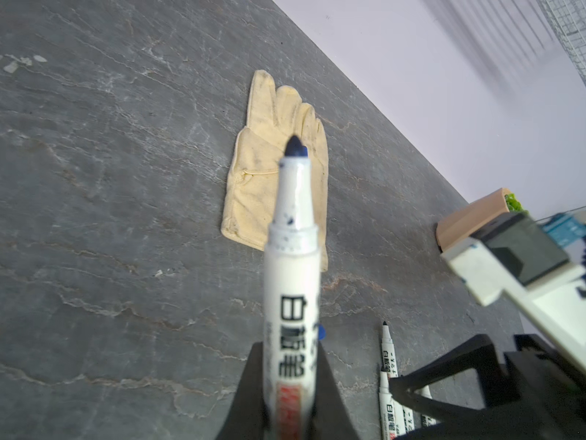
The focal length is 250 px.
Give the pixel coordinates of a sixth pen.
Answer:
[291,267]

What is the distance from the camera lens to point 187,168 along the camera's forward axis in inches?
9.21

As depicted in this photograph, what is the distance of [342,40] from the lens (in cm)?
49.9

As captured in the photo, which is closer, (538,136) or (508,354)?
(508,354)

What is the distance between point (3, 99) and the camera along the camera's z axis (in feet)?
0.545

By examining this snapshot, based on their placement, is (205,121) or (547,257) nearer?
(547,257)

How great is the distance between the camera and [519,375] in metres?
0.151

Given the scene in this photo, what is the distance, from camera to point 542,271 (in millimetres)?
133

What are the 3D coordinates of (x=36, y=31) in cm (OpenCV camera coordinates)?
(-21.7, -14.8, 19.4)

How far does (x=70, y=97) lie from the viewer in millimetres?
193

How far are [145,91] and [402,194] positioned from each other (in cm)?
44.3

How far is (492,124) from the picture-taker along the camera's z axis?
57.7 cm

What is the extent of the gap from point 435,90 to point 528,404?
57.1 centimetres

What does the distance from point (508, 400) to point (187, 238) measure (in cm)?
25.9

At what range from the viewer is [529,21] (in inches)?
17.67

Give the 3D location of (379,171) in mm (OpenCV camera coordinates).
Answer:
(158, -84, 466)

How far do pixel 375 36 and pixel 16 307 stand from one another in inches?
24.15

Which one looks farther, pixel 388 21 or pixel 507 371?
pixel 388 21
